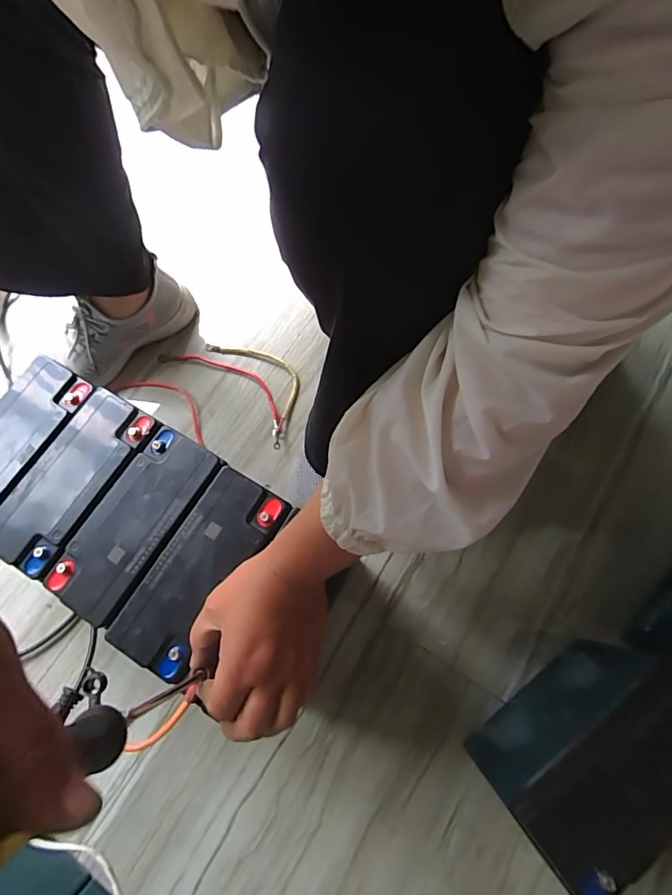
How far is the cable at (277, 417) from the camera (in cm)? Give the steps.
Edge pixels: (160, 357), (279, 448)
Actual size ≈ 21.8 cm
Apparent size = √((279 − 160)² + (448 − 357)²) = 150 px
Focal length ≈ 440 px
Distance = focal length × actual size / apparent size = 440 × 21.8 / 150 = 63.9 cm
